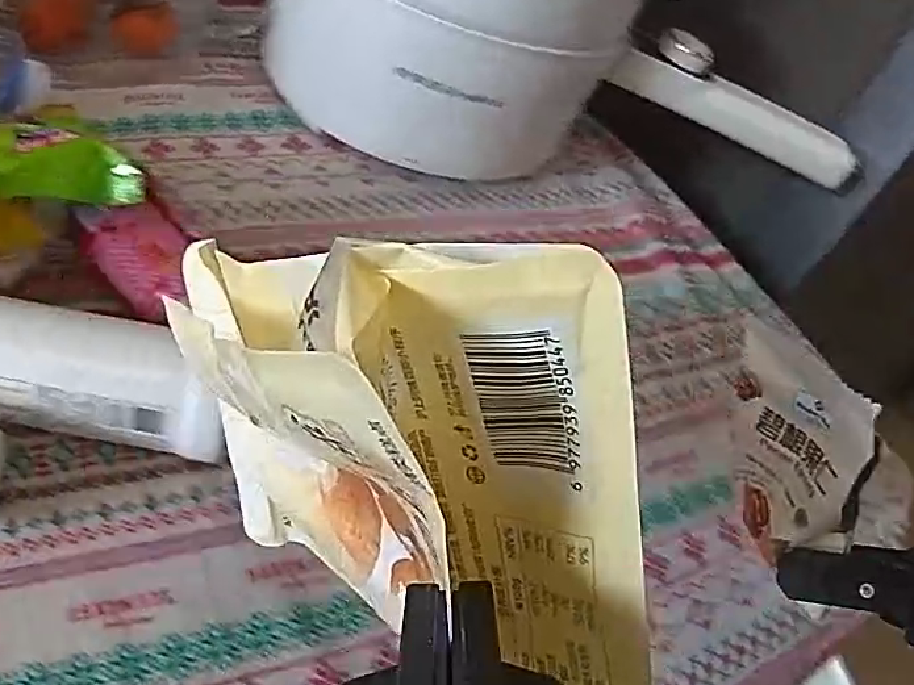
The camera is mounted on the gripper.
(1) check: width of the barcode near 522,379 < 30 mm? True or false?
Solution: true
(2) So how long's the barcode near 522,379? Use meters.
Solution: about 0.025 m
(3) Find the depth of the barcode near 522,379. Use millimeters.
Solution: about 140 mm
